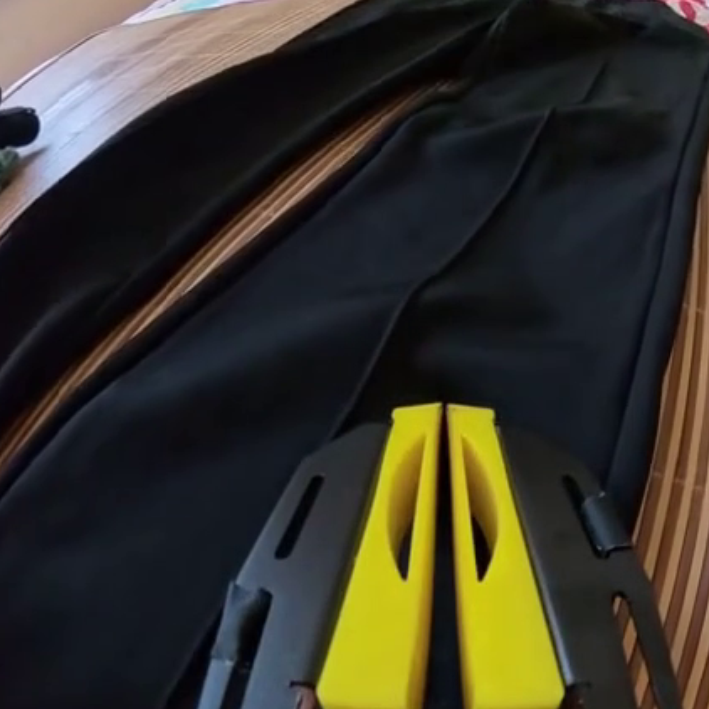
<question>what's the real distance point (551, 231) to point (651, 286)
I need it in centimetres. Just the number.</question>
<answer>5.7</answer>
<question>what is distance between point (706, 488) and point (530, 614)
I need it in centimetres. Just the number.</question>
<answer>11.3</answer>
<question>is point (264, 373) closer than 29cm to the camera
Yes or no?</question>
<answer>yes</answer>
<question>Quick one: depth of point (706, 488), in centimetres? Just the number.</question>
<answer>12.7</answer>
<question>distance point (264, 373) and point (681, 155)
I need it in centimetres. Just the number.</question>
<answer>28.5</answer>
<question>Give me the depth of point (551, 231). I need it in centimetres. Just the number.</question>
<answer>21.6</answer>
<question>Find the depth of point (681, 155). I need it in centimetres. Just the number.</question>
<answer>24.6</answer>
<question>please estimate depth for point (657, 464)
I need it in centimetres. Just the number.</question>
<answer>13.6</answer>
